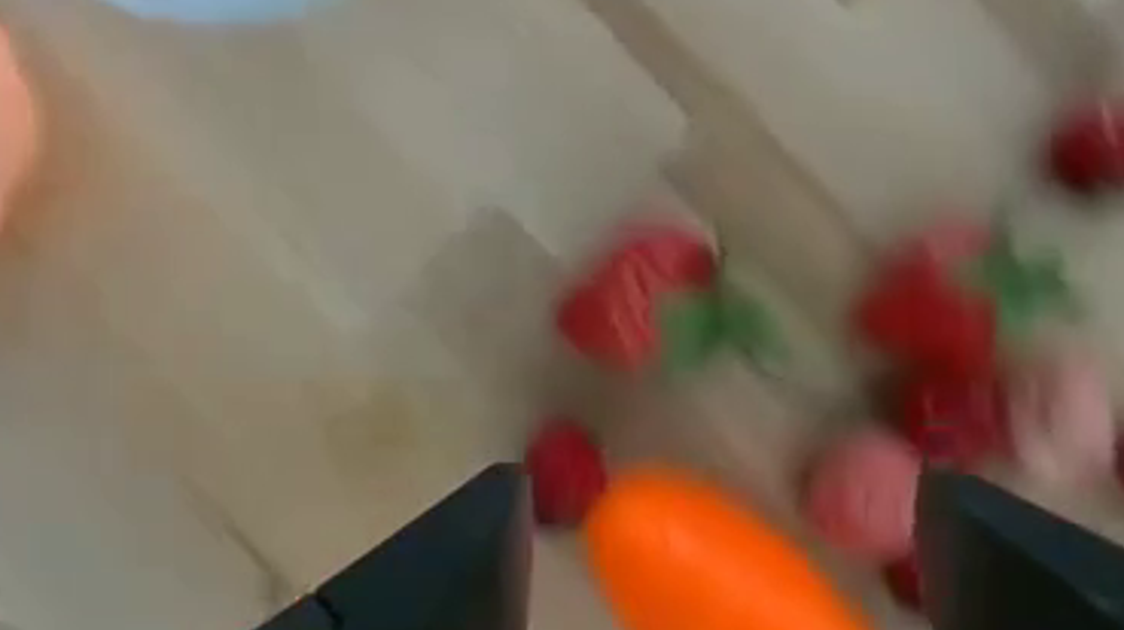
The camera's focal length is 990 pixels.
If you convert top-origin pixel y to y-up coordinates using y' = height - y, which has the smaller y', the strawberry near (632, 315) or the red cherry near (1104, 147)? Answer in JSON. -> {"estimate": "the strawberry"}
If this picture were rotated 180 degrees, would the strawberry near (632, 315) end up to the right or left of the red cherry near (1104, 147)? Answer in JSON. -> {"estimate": "right"}
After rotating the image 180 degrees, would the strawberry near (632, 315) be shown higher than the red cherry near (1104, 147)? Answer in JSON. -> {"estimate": "yes"}
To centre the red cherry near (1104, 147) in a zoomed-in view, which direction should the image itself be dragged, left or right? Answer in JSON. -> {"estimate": "left"}
